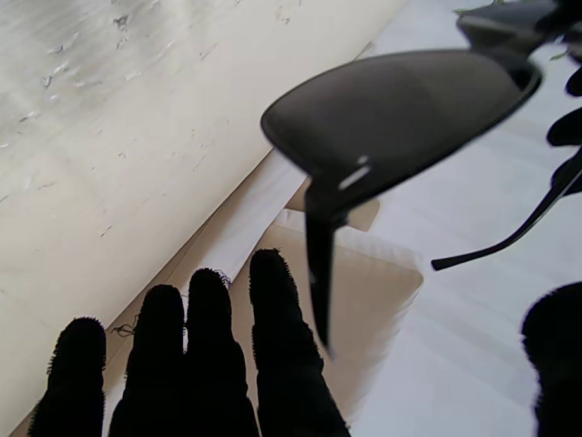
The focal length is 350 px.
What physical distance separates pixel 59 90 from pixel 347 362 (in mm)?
414

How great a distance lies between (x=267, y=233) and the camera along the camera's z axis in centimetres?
49.4

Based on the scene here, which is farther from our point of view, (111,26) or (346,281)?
(346,281)

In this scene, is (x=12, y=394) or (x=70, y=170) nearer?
(x=70, y=170)

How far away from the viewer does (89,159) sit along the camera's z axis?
201mm

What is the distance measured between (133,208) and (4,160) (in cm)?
12.7

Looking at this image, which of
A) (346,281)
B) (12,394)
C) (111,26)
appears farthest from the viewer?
(346,281)

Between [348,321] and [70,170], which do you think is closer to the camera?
[70,170]

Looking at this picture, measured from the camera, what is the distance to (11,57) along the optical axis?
12.9 cm

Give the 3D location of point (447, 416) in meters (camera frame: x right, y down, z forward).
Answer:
(0.188, 0.242, 0.451)

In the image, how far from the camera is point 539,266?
53.8cm

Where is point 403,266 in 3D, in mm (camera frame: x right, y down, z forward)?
(153, 66, 508)

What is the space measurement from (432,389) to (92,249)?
0.43 m

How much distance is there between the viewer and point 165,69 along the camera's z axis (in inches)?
8.60

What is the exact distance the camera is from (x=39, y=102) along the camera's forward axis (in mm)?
151

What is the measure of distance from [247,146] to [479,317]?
387 millimetres

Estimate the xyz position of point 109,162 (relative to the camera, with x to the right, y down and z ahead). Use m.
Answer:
(-0.123, -0.038, 0.219)

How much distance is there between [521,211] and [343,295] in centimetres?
31.2

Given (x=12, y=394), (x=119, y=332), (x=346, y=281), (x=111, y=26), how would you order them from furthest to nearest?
(x=346, y=281) > (x=119, y=332) > (x=12, y=394) > (x=111, y=26)

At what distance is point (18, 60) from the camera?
5.22 inches

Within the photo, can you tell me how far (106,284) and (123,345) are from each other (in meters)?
0.13

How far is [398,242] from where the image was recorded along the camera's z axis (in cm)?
53.6

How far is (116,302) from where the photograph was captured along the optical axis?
13.53 inches
